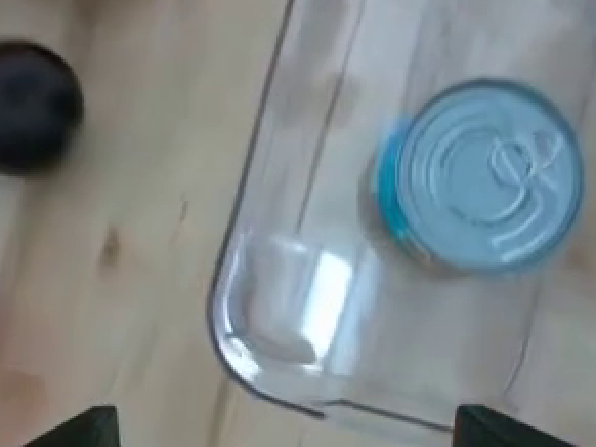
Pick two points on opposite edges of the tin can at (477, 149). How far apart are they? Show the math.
True size ~ 8.3 cm
Edges: (477, 80), (477, 271)
Size in the image = 271 - 80 = 191 px
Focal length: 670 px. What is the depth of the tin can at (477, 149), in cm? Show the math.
Depth = focal length * true size / size in the image = 670 * 8.3 / 191 = 29.1 cm
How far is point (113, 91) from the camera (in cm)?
31.8
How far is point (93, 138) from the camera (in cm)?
31.7
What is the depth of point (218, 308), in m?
0.319
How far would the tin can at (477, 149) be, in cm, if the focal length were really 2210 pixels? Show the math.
Depth = focal length * true size / size in the image = 2210 * 8.3 / 191 = 96.0 cm
